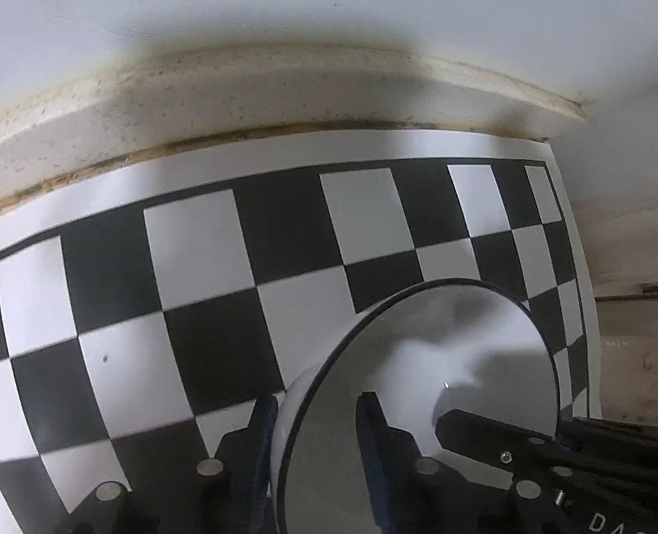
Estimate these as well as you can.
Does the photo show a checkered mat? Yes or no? yes
